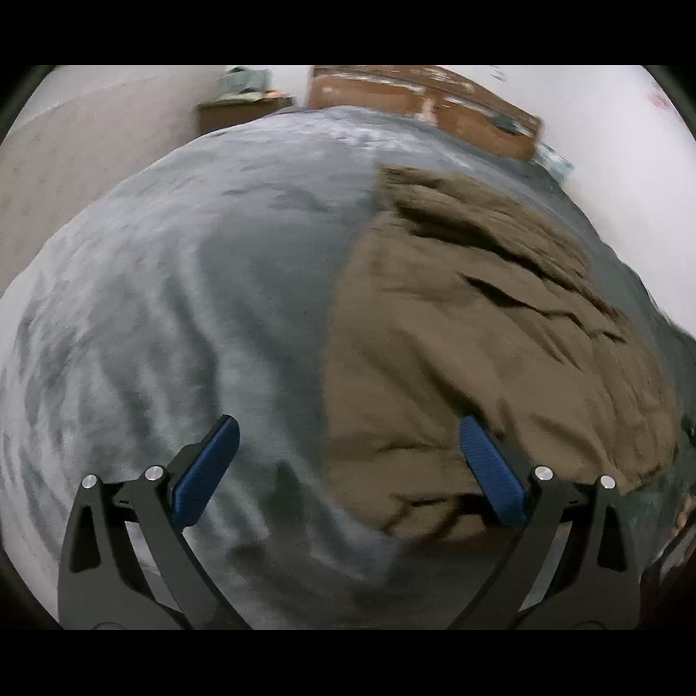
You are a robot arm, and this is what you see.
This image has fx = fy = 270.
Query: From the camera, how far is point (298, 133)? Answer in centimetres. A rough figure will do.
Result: 67
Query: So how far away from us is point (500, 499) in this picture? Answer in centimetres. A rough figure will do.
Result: 7
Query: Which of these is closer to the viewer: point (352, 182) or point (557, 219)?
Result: point (352, 182)
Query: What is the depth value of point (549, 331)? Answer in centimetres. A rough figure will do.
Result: 18
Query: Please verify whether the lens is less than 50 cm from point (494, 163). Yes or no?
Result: No
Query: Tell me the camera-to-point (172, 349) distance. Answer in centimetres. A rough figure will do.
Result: 19
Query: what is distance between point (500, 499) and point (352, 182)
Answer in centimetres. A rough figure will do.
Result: 47
